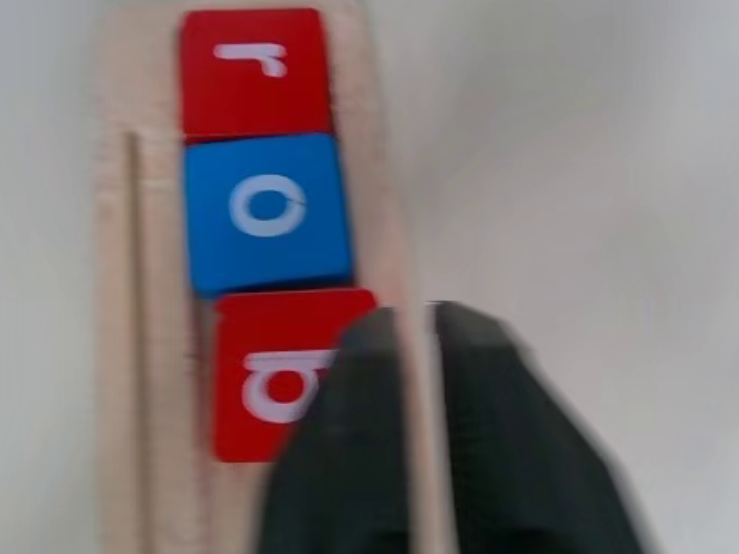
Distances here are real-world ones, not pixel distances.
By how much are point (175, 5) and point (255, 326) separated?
0.276ft

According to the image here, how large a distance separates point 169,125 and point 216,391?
0.201 ft

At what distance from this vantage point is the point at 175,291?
0.421 feet

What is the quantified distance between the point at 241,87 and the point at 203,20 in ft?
0.07

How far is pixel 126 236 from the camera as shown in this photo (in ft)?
0.43

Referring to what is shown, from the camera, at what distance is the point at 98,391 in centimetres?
12.6

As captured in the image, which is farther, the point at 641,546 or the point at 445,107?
the point at 445,107

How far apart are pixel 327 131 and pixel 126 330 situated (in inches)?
2.23

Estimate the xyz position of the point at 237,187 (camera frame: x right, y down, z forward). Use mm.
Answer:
(-26, -18, 128)

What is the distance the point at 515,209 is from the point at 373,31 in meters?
0.06

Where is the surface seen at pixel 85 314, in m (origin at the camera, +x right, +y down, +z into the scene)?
(-0.058, 0.008, 0.133)

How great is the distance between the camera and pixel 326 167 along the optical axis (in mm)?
130

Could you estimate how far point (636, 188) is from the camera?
0.14 m

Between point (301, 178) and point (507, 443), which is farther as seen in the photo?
point (301, 178)

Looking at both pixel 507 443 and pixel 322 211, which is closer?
pixel 507 443

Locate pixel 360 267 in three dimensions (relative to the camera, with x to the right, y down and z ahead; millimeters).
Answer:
(-2, -2, 129)

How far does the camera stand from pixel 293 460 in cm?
6.8

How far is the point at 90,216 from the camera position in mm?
139

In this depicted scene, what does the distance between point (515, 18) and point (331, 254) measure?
78mm

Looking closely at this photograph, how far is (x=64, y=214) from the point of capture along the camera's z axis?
5.45 inches

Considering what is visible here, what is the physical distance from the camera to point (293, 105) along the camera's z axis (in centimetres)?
13.5
